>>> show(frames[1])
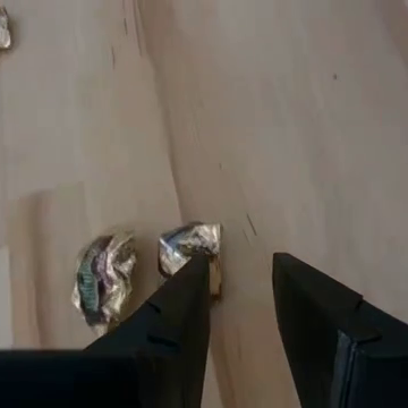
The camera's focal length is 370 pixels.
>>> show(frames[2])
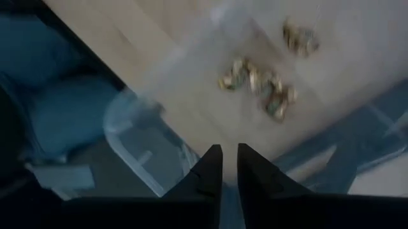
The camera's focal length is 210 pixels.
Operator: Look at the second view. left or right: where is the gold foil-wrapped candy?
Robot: right
